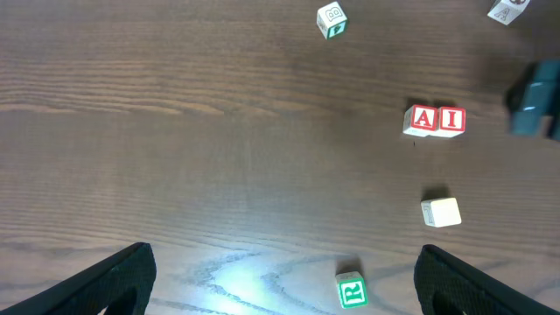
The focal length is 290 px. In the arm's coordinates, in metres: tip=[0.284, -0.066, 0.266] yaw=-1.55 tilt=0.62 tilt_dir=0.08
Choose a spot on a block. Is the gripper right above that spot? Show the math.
Block: pixel (440, 209)
Spot straight below the gripper: (290, 219)
Error right in the image ~ 0.175 m
Error up in the image ~ 0.014 m
Image right, in the arm's axes = (cos(yaw), sin(yaw)) = (cos(-1.55), sin(-1.55)) = (0.021, -1.000)
Image up, in the arm's axes = (-sin(yaw), cos(yaw)) = (1.000, 0.021)
Move = error right * image right + error up * image up = 0.175 * (0.021, -1.000) + 0.014 * (1.000, 0.021) = (0.018, -0.175) m
New position = tip + move = (0.284, -0.066) + (0.018, -0.175) = (0.302, -0.241) m
Distance to move = sqrt(0.018**2 + (-0.175)**2) = 0.176 m
Lined up (within 0.02 m)? 0.176 >= 0.02, so no
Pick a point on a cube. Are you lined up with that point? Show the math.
Cube: pixel (331, 17)
Spot straight below the gripper: (290, 219)
Error right in the image ~ 0.052 m
Error up in the image ~ 0.262 m
Image right, in the arm's axes = (cos(yaw), sin(yaw)) = (cos(-1.55), sin(-1.55)) = (0.021, -1.000)
Image up, in the arm's axes = (-sin(yaw), cos(yaw)) = (1.000, 0.021)
Move = error right * image right + error up * image up = 0.052 * (0.021, -1.000) + 0.262 * (1.000, 0.021) = (0.263, -0.046) m
New position = tip + move = (0.284, -0.066) + (0.263, -0.046) = (0.547, -0.112) m
Distance to move = sqrt(0.263**2 + (-0.046)**2) = 0.267 m
Lined up (within 0.02 m)? 0.267 >= 0.02, so no
